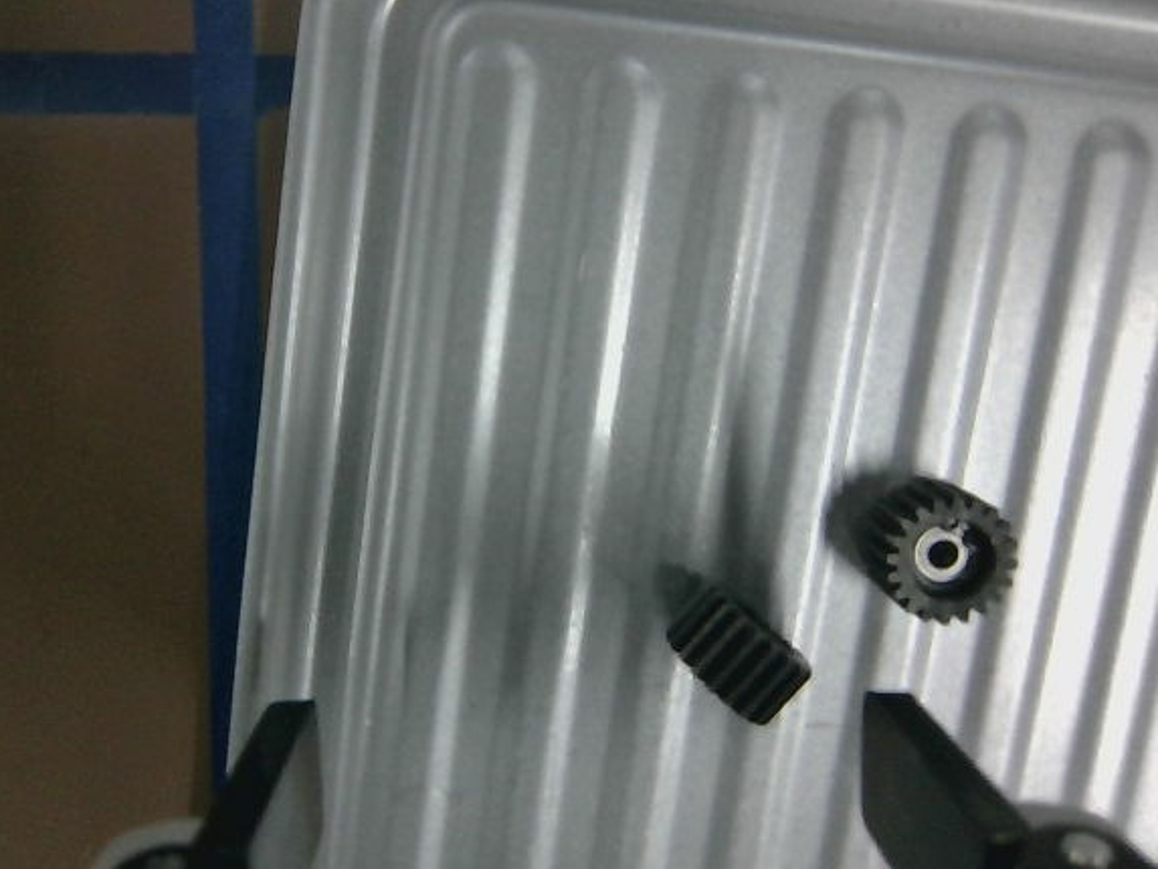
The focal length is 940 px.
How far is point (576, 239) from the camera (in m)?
0.156
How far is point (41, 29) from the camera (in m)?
0.155
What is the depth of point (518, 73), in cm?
15.3
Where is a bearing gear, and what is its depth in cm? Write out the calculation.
Pixel: (940, 546)
Edges: (891, 596), (986, 502)
Span in pixels = √((986 − 891)² + (596 − 502)²) = 134 px
Physical span ≈ 2.1 cm
Distance from the camera = focal length × physical span ÷ span in pixels = 940 × 2.1 ÷ 134 = 14.7 cm
